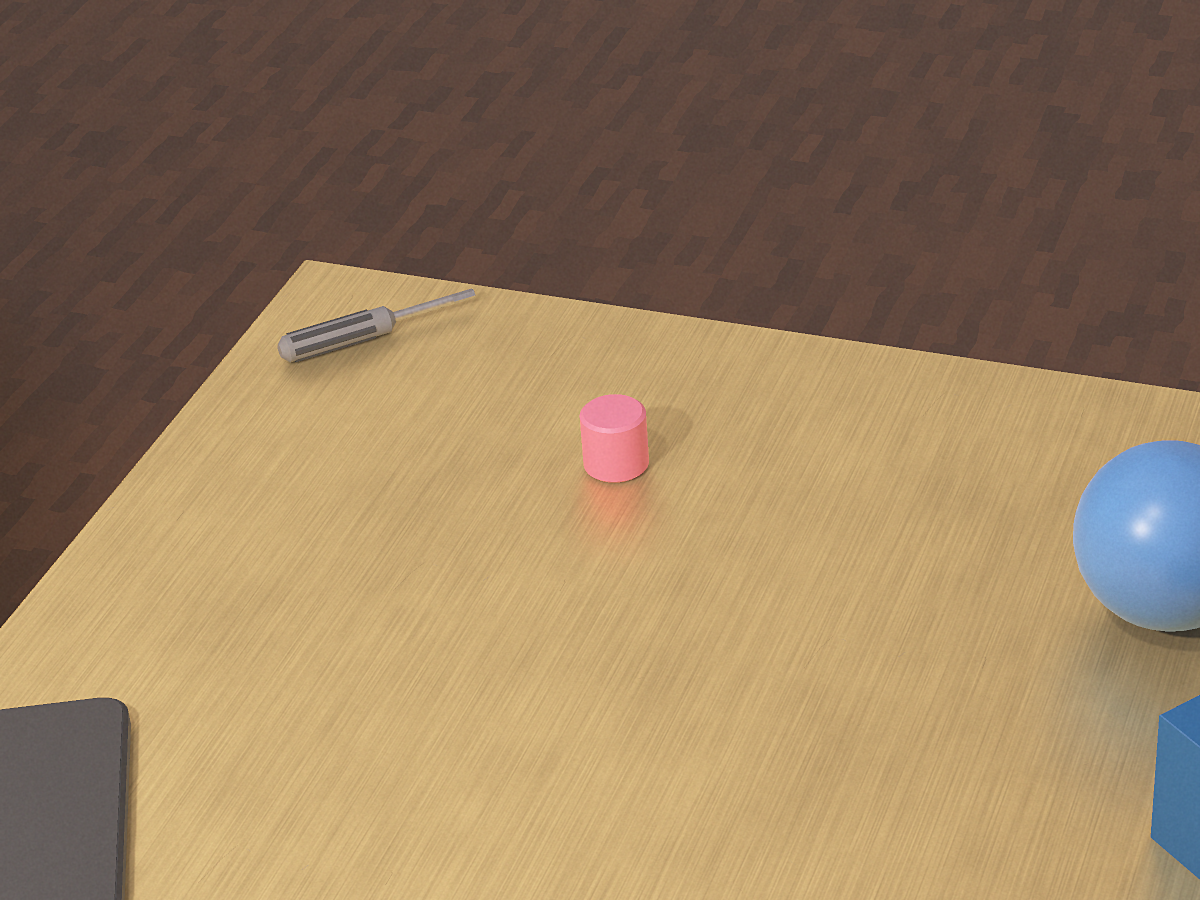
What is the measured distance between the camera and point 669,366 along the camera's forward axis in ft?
3.752

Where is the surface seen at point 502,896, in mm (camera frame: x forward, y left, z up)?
(903, 31, -144)

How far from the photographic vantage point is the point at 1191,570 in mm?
948

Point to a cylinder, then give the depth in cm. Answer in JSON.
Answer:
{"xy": [614, 438], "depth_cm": 106.7}

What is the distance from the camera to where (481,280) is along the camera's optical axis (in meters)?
2.520

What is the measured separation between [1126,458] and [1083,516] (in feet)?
0.082

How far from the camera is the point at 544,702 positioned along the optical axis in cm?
97.9

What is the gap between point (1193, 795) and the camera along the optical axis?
2.869ft

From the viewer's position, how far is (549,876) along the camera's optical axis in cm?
90.9

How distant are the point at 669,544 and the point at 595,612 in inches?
1.86

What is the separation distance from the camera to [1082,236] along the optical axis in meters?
2.517

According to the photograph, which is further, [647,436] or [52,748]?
[647,436]

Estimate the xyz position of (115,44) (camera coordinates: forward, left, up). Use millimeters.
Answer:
(2943, 509, 426)

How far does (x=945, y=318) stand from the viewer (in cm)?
242.3

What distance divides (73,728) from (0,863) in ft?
0.220

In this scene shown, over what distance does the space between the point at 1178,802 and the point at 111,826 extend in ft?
1.140

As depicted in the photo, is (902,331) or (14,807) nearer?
(14,807)

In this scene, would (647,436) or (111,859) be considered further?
(647,436)
